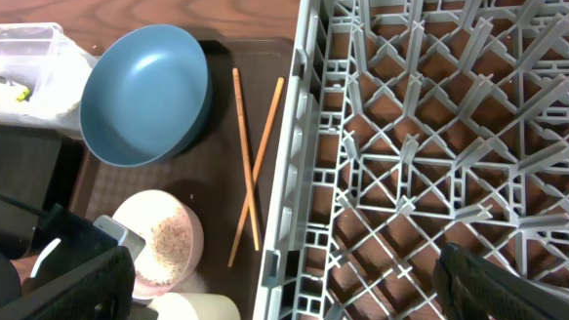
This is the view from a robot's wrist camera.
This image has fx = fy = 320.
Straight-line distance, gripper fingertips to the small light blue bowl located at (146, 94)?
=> 44.1 centimeters
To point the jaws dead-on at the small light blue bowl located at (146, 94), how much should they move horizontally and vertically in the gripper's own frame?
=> 19.9 centimeters to the left, 3.9 centimeters down
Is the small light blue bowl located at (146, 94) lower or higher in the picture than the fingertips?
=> higher
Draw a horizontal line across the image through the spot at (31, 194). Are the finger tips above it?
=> no
